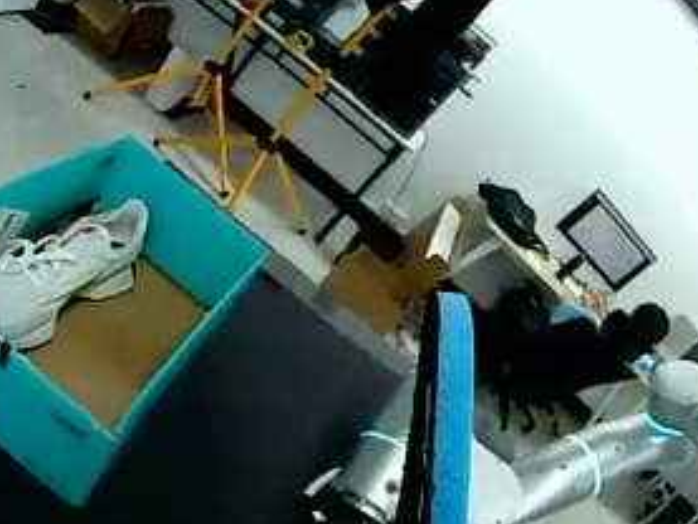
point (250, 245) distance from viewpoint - 75.6 centimetres
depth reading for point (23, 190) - 54.5 centimetres
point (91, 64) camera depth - 270.0 centimetres
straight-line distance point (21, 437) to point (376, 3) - 186.3 centimetres
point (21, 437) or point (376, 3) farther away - point (376, 3)
